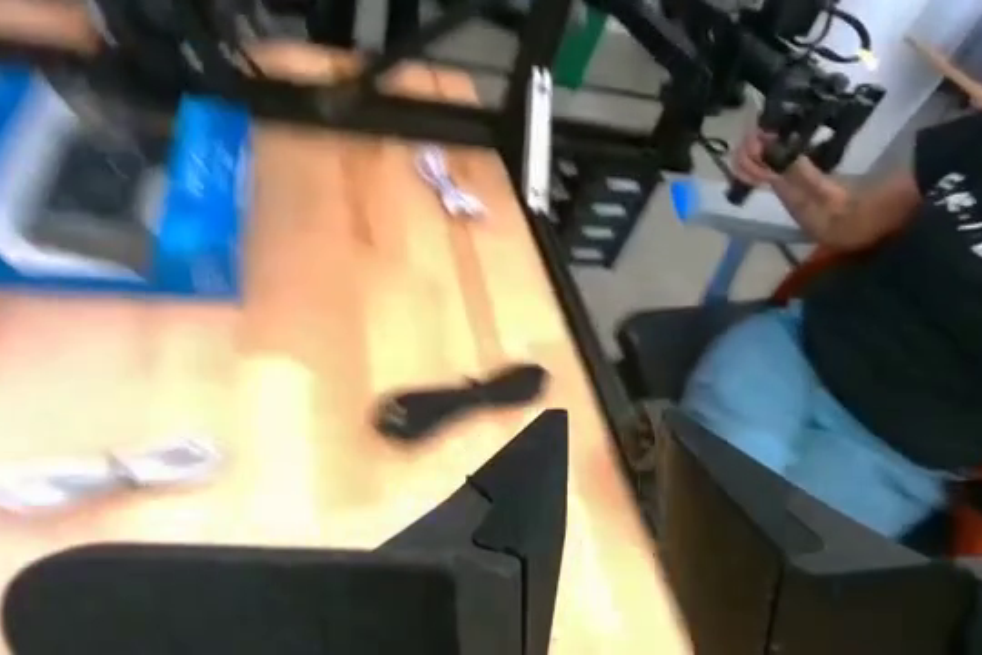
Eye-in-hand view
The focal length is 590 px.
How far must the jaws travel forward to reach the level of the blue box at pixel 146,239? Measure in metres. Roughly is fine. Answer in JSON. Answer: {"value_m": 0.32}
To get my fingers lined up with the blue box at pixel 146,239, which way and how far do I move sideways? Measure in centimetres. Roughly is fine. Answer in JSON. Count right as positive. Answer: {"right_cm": -31}
